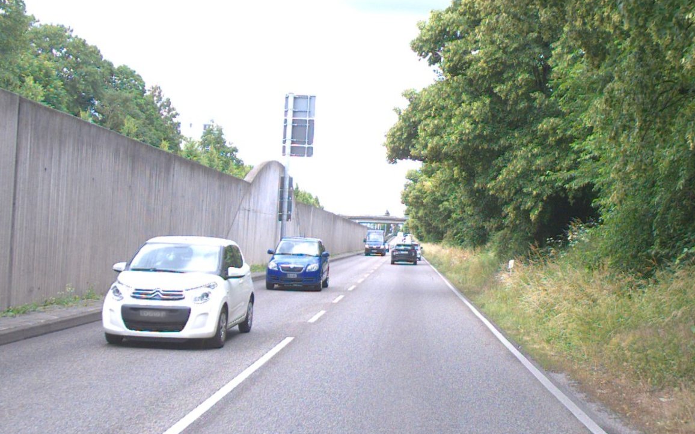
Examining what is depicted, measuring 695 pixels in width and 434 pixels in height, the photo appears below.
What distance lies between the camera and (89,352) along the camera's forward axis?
12.8 m

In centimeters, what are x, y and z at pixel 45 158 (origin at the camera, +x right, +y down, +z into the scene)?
(-513, -96, 1698)

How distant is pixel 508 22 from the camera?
1150cm

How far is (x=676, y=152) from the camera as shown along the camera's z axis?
15.8 m

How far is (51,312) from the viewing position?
16.8 meters

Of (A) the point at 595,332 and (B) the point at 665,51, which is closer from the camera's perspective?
(B) the point at 665,51

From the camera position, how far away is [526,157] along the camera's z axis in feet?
91.6

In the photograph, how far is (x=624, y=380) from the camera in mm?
10927

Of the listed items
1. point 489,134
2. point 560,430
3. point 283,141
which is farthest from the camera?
point 283,141

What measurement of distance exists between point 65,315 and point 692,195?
10891mm

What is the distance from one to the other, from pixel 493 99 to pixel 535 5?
61.7 feet

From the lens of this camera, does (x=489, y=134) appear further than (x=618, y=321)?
Yes

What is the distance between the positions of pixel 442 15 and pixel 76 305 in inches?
656

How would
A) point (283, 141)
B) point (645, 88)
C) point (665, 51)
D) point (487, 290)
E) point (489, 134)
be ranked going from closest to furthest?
point (665, 51)
point (645, 88)
point (489, 134)
point (487, 290)
point (283, 141)

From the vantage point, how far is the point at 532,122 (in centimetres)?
2867

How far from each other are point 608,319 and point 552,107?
1509 centimetres

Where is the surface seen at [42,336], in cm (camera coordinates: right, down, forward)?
(-436, 164, 1422)

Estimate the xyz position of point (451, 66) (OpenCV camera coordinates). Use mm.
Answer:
(3207, -4429, 29845)

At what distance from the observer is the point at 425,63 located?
3118 centimetres

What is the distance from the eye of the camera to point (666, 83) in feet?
43.3

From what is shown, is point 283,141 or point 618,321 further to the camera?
point 283,141

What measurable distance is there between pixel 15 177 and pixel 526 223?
53.7 ft

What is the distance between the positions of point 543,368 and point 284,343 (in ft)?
13.9
